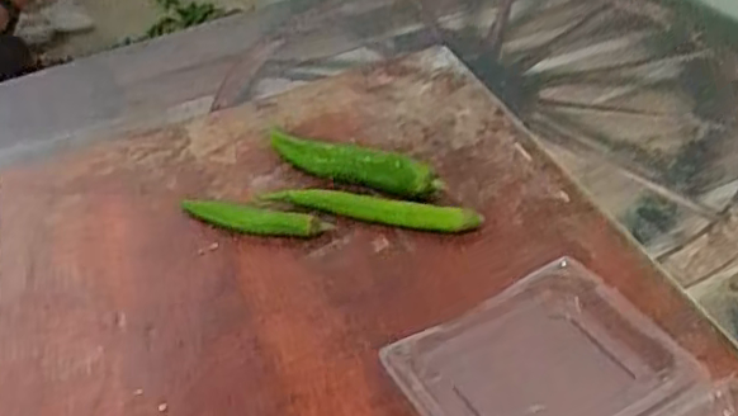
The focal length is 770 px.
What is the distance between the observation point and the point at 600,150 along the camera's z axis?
59.5 cm

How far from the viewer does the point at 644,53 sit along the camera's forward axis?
28.15 inches

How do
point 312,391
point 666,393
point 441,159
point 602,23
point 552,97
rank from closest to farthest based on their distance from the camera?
point 666,393 < point 312,391 < point 441,159 < point 552,97 < point 602,23

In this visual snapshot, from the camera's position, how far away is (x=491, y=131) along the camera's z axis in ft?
2.023

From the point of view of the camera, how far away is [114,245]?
545 mm

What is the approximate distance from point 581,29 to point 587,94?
0.126 m

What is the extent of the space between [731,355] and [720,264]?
8.4 cm

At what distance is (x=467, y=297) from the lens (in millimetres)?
469

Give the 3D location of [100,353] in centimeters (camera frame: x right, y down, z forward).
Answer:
(-16.6, 9.0, 47.5)

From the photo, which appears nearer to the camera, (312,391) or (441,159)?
(312,391)

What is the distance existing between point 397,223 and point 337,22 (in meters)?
0.378

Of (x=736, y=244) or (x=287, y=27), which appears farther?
(x=287, y=27)

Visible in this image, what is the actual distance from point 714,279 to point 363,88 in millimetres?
338

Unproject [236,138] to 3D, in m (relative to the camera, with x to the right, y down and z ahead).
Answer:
(-0.112, -0.058, 0.647)

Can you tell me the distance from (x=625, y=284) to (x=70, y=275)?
1.213 ft

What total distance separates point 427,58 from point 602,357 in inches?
14.71

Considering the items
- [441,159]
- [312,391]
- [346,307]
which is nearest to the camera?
[312,391]

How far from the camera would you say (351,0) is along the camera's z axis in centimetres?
85.3

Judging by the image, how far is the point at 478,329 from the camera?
453 mm

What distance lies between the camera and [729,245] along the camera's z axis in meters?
0.505

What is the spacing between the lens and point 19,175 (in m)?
0.631

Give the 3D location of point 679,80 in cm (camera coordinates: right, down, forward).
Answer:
(27.5, -11.3, 68.0)

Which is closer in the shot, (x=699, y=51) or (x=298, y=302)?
(x=298, y=302)
